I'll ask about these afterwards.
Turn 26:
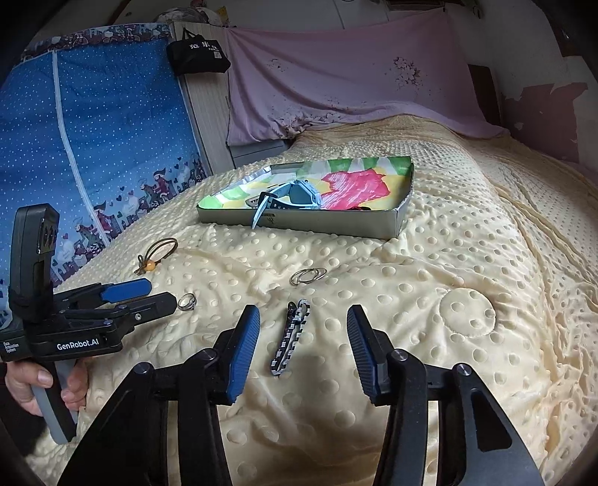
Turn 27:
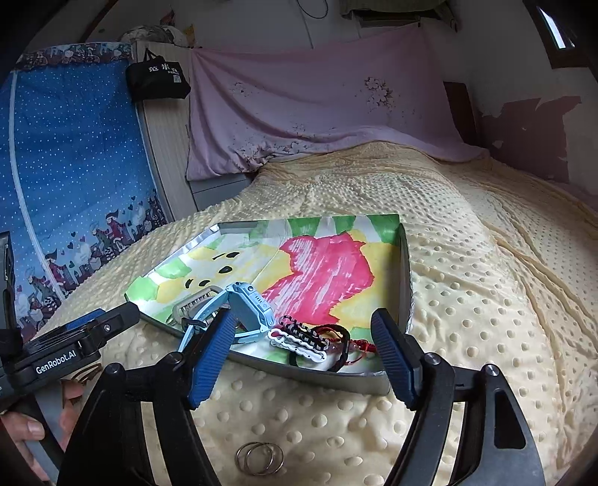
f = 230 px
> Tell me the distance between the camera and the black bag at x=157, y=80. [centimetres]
78.2
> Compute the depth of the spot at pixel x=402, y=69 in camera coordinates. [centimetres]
100.6
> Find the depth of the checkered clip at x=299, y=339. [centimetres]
18.9
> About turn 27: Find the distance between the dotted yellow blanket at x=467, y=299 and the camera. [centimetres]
18.2
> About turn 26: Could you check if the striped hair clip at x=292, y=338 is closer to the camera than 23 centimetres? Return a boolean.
True
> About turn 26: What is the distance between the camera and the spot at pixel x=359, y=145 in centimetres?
73.0
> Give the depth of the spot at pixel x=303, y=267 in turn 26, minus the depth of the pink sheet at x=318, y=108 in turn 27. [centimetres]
-99.3
